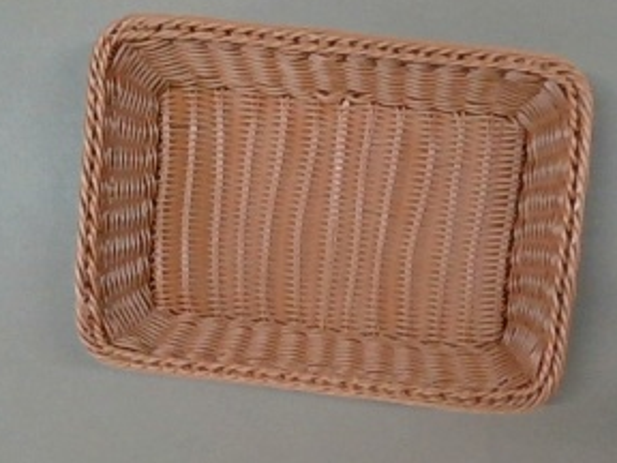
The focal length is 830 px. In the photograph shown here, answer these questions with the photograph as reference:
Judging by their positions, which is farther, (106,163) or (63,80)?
(63,80)

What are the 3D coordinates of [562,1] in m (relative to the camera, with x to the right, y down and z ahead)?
(0.186, -0.168, 0.610)

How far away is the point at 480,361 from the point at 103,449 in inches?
11.96

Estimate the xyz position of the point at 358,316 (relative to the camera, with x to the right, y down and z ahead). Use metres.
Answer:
(0.039, 0.065, 0.627)

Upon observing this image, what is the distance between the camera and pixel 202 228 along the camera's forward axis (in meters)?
0.64

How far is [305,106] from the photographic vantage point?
0.63m

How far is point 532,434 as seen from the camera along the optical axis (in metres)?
0.62

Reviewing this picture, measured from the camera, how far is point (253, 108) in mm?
632

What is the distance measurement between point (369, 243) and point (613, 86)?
0.21 meters

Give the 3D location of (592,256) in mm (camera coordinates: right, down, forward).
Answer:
(213, 19, 610)

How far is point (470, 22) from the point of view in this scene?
618 mm

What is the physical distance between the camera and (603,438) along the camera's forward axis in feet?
2.01

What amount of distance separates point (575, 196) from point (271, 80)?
9.09 inches

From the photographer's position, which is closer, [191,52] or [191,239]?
[191,52]

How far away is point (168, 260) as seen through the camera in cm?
64.2

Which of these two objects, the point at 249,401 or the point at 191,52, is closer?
the point at 191,52

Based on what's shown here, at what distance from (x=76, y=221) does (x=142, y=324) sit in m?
0.10

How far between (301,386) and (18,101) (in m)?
0.31

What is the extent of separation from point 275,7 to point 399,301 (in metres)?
0.24

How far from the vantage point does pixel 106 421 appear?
25.81 inches

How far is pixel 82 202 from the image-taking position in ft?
1.93
